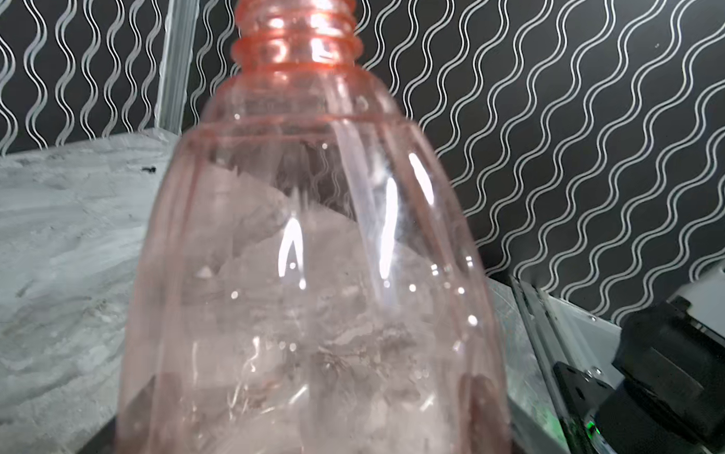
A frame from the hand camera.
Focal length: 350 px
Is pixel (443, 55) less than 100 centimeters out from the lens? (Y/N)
Y
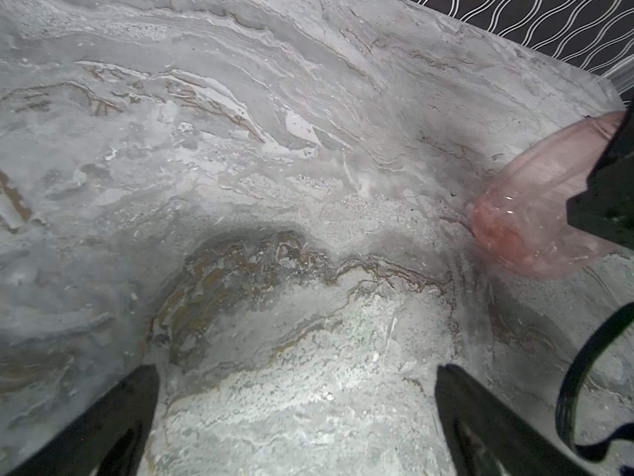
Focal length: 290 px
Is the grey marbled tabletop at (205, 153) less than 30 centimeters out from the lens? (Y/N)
Y
